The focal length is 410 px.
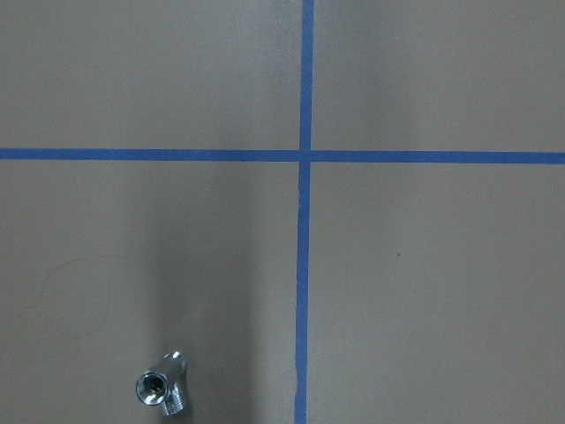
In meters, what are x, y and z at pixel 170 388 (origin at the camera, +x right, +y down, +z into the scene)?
(-0.083, 0.132, 0.302)

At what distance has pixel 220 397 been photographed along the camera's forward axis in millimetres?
353

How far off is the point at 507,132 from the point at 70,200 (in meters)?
0.385

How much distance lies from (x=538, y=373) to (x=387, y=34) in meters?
0.318

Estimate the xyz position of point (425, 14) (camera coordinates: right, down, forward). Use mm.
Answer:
(123, -170, 352)

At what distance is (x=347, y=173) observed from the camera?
1.156 ft

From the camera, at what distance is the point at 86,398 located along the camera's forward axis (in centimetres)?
35.8

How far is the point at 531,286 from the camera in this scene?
34.6 cm

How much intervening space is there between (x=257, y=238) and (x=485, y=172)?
8.04 inches

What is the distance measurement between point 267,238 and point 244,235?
0.066ft

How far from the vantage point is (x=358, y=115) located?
1.157ft

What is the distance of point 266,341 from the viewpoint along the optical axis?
352 mm

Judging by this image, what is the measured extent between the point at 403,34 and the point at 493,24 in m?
0.078

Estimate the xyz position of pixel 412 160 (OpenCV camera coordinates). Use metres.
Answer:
(0.112, -0.043, 0.350)

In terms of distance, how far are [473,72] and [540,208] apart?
5.08 inches

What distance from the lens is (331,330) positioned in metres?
0.351

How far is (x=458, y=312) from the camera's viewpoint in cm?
34.7

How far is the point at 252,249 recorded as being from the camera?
13.95 inches
